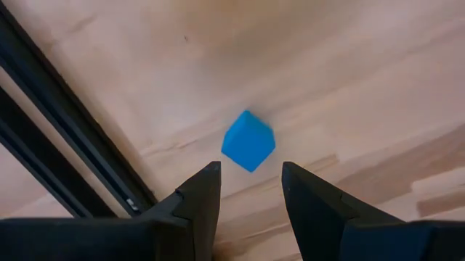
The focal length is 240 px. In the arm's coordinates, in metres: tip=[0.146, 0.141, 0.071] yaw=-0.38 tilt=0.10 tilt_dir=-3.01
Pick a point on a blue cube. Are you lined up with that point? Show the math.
Blue cube: pixel (249, 144)
Where the gripper would land: (256, 122)
Gap right in the picture ≈ -0.004 m
Gap up in the picture ≈ -0.012 m
Picture right, in the arm's axes = (cos(yaw), sin(yaw)) = (cos(-0.38), sin(-0.38)) = (0.929, -0.371)
Picture up, in the arm's axes = (-sin(yaw), cos(yaw)) = (0.371, 0.929)
Move = gap right × picture right + gap up × picture up = -0.004 × (0.929, -0.371) + (-0.012) × (0.371, 0.929) = (-0.008, -0.010) m
New position = tip + move = (0.146, 0.141) + (-0.008, -0.010) = (0.138, 0.131) m
Length of the move = √((-0.008)² + (-0.010)²) = 0.013 m
Lined up (within 0.02 m)? 0.013 < 0.02, so yes
